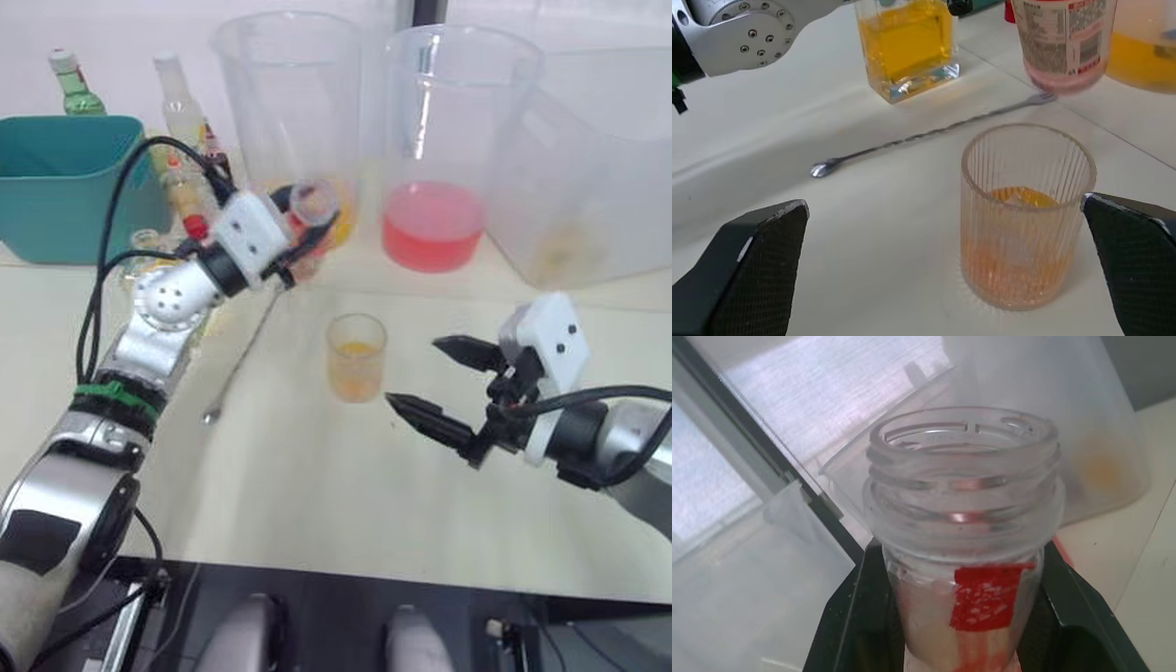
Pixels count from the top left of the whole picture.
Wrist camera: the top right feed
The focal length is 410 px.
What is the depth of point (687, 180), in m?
0.357
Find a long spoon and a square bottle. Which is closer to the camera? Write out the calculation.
Long spoon: at (823, 169), depth ≈ 35.2 cm
Square bottle: at (907, 45), depth ≈ 39.5 cm
Compare the depths: 35.2 < 39.5
Answer: long spoon
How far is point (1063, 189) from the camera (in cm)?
22.6
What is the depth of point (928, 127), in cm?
39.1
